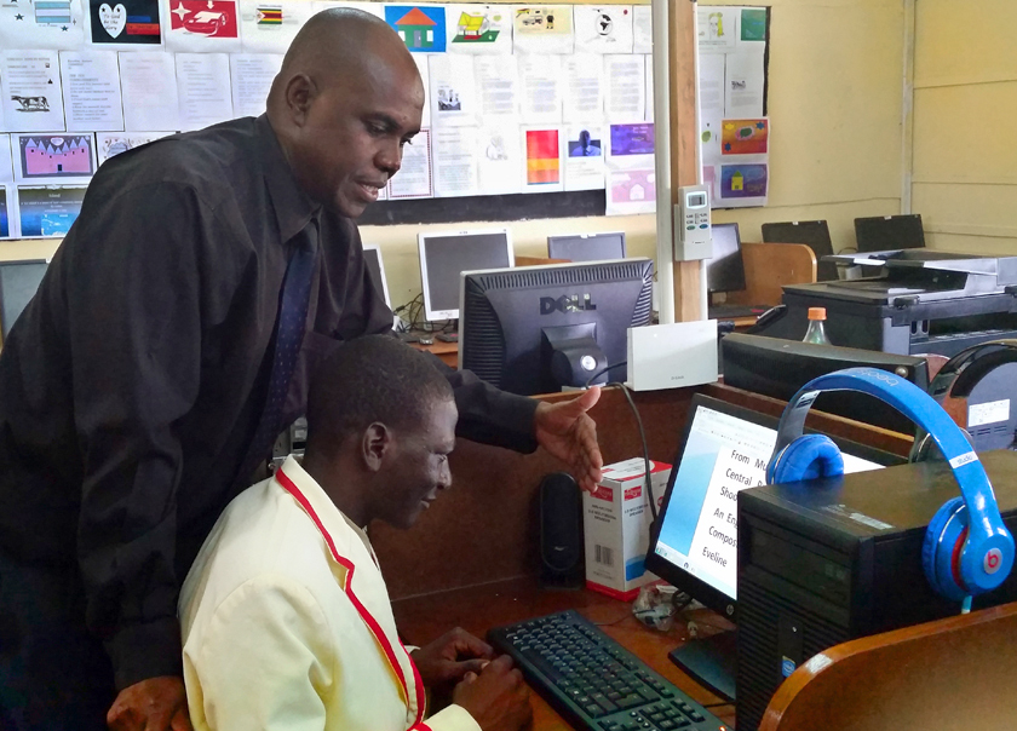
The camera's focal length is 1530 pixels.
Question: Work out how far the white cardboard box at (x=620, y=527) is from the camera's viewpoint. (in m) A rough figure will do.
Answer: 2.5 metres.

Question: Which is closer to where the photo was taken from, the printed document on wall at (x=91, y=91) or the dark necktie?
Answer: The dark necktie.

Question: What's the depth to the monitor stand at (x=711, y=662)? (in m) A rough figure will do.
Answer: 2.2 metres.

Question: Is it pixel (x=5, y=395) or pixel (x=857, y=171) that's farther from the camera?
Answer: Pixel (x=857, y=171).

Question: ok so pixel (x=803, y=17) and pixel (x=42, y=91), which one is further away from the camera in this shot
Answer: Pixel (x=803, y=17).

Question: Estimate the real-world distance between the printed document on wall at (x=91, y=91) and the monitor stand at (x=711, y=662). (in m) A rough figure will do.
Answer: 3.4 metres.

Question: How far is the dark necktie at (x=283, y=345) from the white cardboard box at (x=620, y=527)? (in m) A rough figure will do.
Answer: 0.7 metres.

